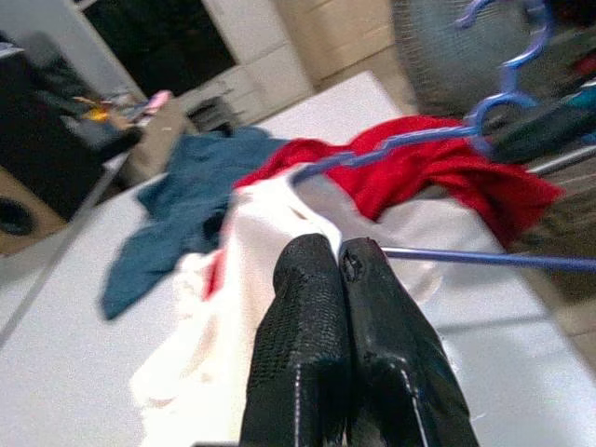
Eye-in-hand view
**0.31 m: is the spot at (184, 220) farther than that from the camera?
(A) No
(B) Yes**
B

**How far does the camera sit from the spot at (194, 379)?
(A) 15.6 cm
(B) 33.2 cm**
B

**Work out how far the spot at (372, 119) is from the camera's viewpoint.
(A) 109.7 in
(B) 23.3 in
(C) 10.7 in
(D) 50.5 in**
B

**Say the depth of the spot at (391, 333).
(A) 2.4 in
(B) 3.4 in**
A

